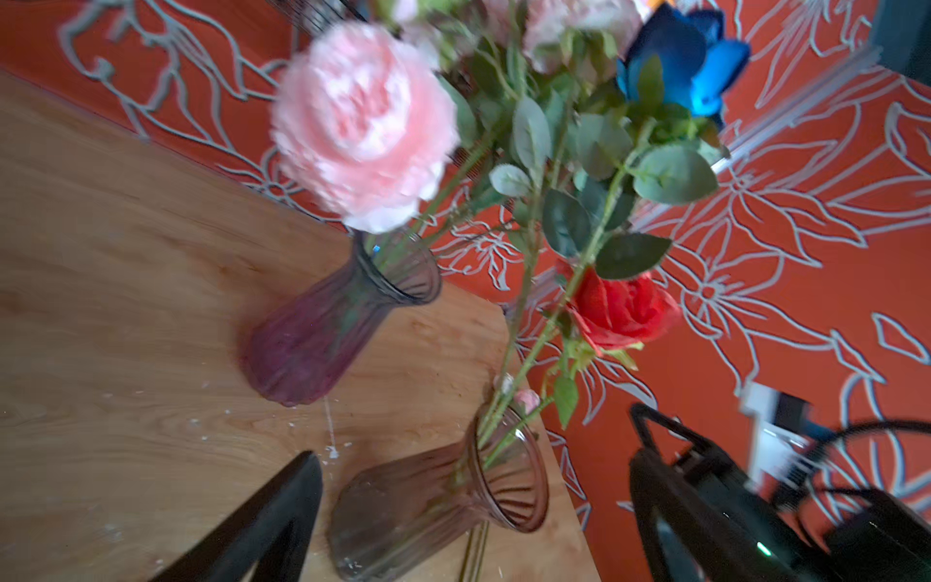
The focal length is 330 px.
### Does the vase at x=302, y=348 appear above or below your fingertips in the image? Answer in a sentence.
The vase at x=302, y=348 appears above the fingertips in the image.

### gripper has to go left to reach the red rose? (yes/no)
no

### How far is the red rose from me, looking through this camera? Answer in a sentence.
Measured from the camera, the red rose is 189 millimetres away.

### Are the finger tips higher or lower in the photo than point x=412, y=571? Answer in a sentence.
The finger tips are higher in the photo.

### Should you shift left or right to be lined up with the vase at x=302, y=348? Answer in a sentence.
Measured against the claw, the vase at x=302, y=348 lies left.

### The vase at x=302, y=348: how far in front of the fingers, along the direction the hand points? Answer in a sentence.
Looking down the gripper's axis, the fingertips are behind the vase at x=302, y=348 by 203 millimetres.

